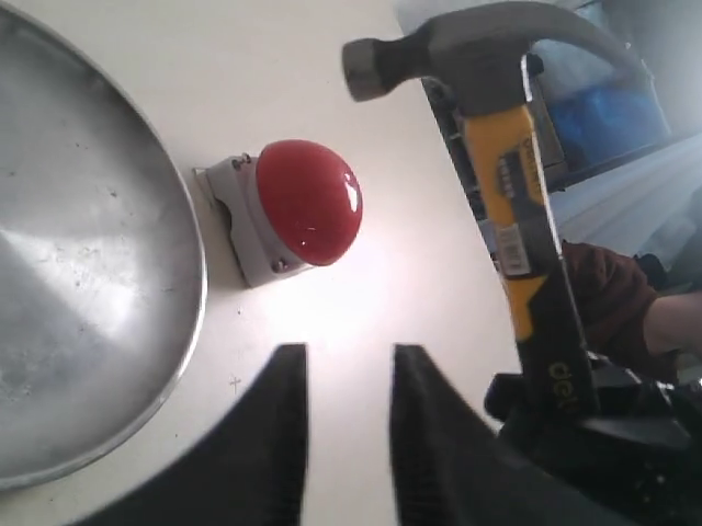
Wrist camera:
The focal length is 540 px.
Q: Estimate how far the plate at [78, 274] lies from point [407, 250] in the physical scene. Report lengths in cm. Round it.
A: 41 cm
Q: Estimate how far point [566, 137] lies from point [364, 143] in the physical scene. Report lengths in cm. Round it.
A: 305 cm
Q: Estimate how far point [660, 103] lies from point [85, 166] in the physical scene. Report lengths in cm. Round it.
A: 347 cm
